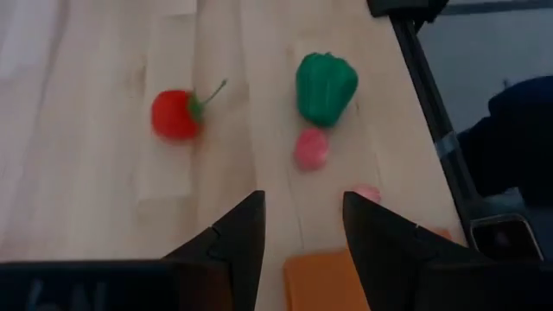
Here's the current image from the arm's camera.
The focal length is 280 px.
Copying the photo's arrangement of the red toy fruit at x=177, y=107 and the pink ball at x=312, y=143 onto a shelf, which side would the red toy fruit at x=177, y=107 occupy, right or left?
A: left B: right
A
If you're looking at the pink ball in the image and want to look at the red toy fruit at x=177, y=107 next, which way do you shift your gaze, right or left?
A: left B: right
A
